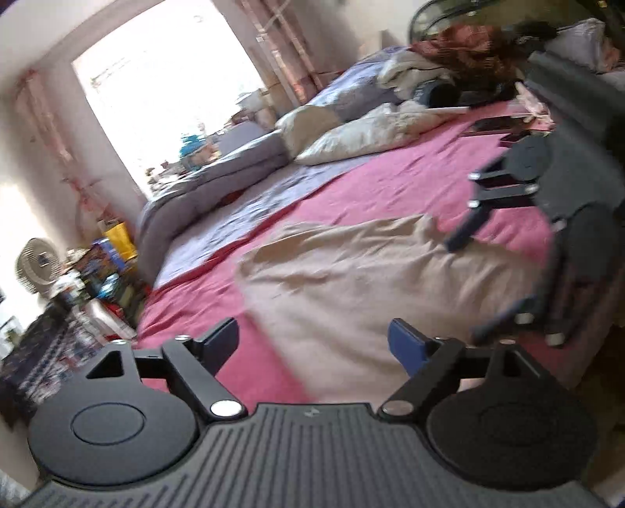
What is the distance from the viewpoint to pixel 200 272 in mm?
582

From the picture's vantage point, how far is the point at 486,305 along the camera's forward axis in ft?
0.602

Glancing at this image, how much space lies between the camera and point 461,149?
0.494 metres

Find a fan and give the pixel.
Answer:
[37,266]

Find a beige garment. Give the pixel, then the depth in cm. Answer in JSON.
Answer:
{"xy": [351, 273], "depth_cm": 30.1}

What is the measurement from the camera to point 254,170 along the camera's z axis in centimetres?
110.7

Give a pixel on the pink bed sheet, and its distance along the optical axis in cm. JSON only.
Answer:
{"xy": [390, 183], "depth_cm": 51.0}

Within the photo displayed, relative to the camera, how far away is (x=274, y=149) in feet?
3.678

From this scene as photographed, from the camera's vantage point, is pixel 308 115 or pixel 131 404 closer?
pixel 131 404

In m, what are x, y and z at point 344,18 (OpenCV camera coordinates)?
(0.246, -1.969, 1.824)

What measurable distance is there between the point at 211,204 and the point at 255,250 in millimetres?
717

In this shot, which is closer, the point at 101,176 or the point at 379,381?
the point at 379,381

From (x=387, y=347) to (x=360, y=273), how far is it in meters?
0.101

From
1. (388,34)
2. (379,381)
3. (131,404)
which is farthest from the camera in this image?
(388,34)

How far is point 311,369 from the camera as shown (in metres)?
0.219

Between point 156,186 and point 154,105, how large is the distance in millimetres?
934

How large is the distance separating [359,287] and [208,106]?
316.2 centimetres

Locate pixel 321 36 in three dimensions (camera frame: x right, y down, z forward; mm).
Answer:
(59, -2027, 2147)

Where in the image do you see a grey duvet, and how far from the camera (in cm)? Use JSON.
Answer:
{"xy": [219, 183], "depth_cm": 107.0}

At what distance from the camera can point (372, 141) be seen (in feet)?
2.460

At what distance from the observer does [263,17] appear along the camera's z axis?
192.3 centimetres
